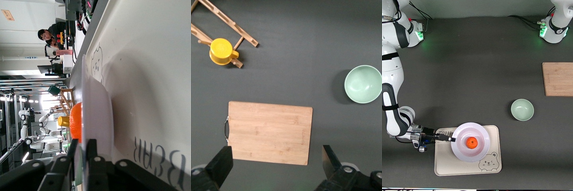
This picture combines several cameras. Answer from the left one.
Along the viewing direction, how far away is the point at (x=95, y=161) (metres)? 0.115 meters
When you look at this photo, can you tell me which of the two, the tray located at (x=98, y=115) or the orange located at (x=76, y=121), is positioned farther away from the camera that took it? The orange
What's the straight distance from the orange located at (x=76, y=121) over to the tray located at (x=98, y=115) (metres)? 0.052 meters
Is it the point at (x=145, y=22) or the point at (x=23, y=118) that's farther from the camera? The point at (x=23, y=118)
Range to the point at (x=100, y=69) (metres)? 0.326 meters
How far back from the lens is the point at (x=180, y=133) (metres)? 0.111 meters
